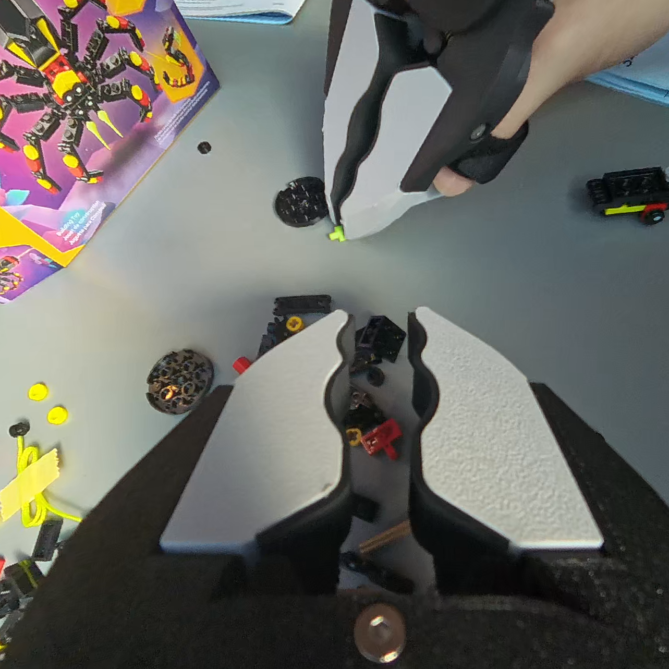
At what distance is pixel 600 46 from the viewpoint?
0.450 feet

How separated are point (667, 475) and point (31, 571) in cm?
25.8

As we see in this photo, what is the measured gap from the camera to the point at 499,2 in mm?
115

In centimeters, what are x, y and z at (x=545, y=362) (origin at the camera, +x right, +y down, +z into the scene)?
(9.0, 1.2, 16.8)

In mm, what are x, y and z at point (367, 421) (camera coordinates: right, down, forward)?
(15, 36, 173)

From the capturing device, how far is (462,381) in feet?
0.301

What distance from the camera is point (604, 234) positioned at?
183mm

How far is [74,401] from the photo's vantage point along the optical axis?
0.741 ft

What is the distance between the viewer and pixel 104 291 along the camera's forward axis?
0.251m

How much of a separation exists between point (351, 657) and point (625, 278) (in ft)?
0.618

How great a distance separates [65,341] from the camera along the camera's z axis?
0.244 m

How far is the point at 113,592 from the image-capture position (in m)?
0.060

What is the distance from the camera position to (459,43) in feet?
0.425

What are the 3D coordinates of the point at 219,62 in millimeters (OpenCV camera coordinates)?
(-78, -191, 313)

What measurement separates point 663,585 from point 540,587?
0.054 feet
